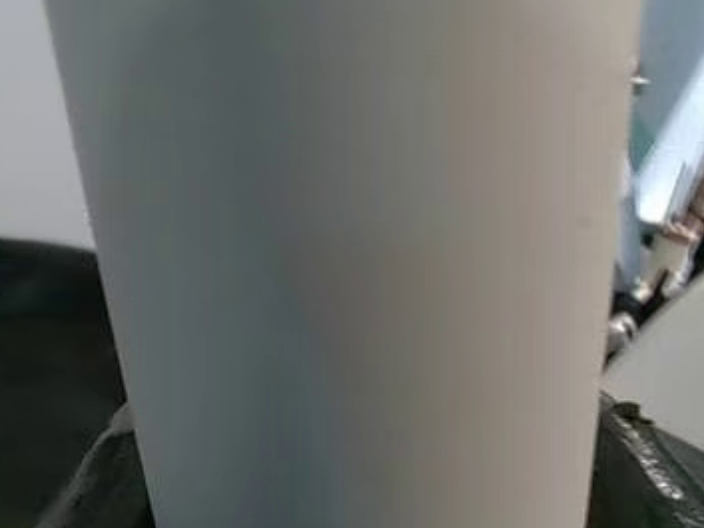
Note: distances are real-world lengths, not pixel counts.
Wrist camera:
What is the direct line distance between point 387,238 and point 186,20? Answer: Approximately 0.019 m
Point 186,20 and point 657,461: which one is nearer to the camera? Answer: Point 186,20
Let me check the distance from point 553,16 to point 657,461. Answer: Approximately 0.040 m
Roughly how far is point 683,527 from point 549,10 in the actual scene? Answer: Approximately 0.040 m
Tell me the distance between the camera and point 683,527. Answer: Approximately 0.064 m
